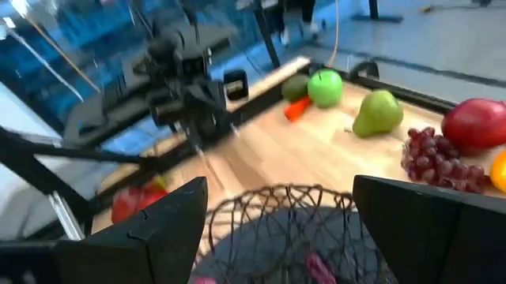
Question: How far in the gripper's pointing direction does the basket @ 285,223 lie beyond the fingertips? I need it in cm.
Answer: 23.9 centimetres from the fingertips.

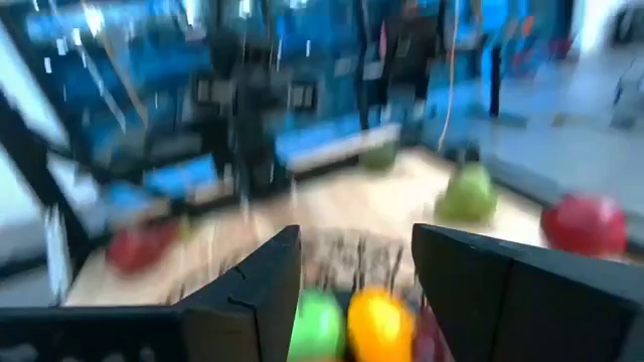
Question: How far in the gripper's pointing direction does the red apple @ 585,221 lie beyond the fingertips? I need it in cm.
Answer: 22.1 centimetres from the fingertips.

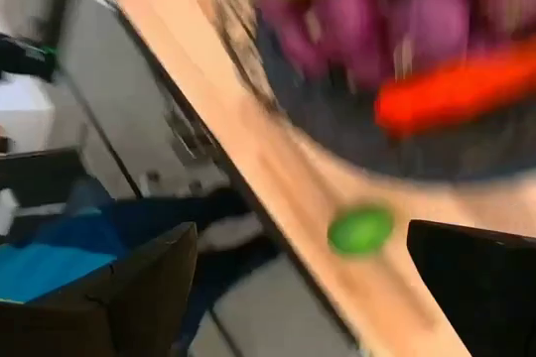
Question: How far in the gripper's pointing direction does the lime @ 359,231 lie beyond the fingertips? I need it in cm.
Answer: 17.2 centimetres from the fingertips.

